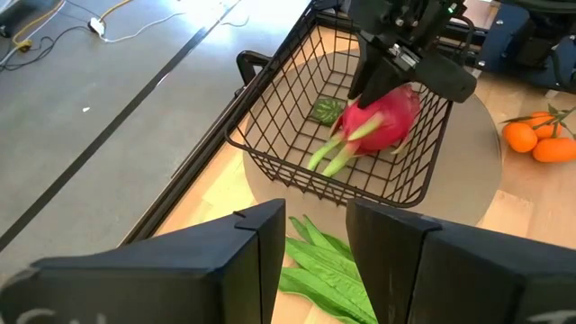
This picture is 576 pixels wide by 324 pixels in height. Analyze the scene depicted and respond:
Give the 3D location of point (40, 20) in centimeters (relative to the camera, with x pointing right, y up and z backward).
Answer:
(-203.3, 117.6, -234.4)

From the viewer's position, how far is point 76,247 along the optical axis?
52.06 inches

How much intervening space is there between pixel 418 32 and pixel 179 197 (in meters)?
0.379

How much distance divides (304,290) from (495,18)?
1.799ft

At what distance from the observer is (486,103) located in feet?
1.490

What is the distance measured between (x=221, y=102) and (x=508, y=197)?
1.481m

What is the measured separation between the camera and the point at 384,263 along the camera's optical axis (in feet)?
0.256

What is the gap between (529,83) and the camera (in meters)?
0.441

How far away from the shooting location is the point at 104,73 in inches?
75.14

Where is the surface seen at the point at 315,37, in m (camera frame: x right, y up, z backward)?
(0.050, 0.257, -0.584)

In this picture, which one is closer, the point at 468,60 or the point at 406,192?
the point at 406,192

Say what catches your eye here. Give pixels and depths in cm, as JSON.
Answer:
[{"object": "red radish", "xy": [382, 121], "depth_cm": 37.0}]

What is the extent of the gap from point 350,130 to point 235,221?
33.0 centimetres

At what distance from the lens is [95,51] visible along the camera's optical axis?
2.041m

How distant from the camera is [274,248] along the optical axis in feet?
0.265

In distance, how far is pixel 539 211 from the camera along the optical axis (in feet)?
1.205

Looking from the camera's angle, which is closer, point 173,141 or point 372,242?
point 372,242
